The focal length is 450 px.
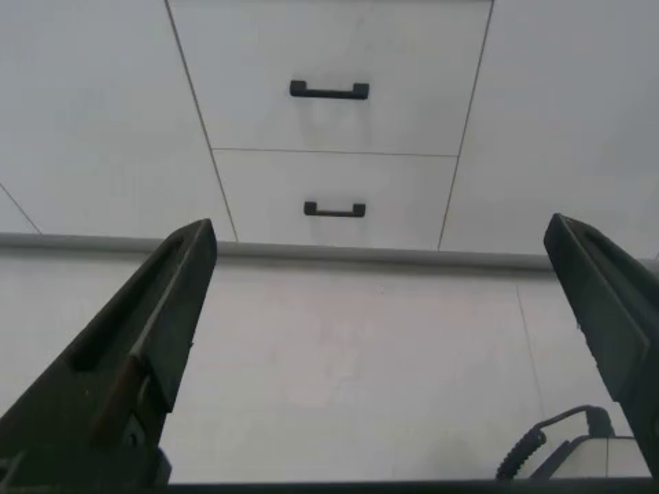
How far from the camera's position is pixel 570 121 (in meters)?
0.604

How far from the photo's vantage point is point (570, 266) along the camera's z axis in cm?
11.1

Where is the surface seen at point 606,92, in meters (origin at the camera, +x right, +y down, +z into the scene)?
(0.362, -0.202, 0.566)

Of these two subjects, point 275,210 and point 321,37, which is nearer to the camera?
point 321,37

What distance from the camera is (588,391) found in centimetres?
75.7

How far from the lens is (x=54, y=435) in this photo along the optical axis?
6.7cm

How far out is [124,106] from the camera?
2.170ft

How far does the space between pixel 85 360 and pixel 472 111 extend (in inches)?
24.28

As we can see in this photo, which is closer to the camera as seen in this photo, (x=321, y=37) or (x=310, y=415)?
(x=321, y=37)

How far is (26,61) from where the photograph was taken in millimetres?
621

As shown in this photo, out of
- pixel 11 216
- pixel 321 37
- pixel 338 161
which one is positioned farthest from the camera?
pixel 11 216

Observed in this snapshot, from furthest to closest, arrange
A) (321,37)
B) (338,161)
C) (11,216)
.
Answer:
1. (11,216)
2. (338,161)
3. (321,37)

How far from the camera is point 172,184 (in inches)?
30.35

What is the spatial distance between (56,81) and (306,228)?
0.434m

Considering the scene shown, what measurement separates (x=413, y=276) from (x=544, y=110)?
0.431 meters

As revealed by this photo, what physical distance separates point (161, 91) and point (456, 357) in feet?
2.148

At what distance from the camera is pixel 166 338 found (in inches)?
3.70

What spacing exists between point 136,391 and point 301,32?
55.4cm

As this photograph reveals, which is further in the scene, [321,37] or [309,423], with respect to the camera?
[309,423]

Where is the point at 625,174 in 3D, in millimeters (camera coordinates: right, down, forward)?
(455, -111, 662)

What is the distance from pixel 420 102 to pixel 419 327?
0.433 meters

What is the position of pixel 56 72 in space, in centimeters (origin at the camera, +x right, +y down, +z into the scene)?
(-37.4, -24.0, 62.9)

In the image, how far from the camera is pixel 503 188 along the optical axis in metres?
0.709
